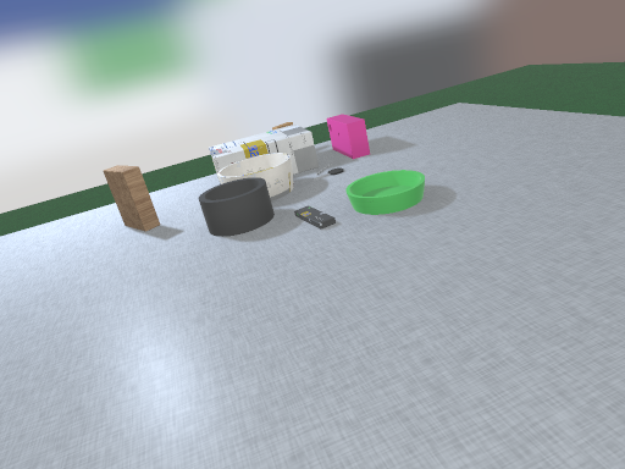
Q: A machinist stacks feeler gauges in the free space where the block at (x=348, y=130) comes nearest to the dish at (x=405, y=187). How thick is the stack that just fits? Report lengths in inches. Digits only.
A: 7.6
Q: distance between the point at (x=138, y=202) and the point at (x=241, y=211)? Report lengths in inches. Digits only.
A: 7.4
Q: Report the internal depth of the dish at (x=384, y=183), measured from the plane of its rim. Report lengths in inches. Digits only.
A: 0.8
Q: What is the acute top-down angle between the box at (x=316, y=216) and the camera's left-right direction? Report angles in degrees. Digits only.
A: 62
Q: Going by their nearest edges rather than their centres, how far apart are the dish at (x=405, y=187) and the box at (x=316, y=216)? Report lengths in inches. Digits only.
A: 1.3
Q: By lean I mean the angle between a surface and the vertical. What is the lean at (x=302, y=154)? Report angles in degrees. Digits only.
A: 0
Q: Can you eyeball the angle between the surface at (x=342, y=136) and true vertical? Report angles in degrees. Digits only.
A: 1
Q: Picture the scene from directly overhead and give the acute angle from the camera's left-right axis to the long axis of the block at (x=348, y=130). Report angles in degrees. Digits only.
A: 73
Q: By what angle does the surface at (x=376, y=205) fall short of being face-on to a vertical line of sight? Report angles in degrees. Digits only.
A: 77
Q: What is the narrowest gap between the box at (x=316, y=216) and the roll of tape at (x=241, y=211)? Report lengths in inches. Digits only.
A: 1.3
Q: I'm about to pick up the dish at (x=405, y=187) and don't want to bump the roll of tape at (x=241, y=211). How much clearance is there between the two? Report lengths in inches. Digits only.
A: 4.1
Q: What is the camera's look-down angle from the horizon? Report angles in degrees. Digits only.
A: 22
